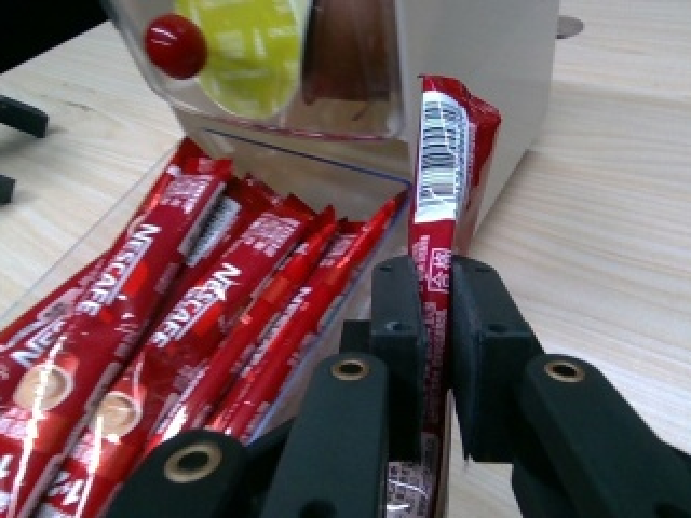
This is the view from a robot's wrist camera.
The segment joining pixel column 350, row 143 and the small red knob at pixel column 173, row 44 has a length of 6 cm.
In this photo, of the small red knob at pixel column 173, row 44 and pixel column 512, row 389, the one closer to the camera is pixel column 512, row 389.
From the lens, pixel column 214, row 424 is about 14 cm away.
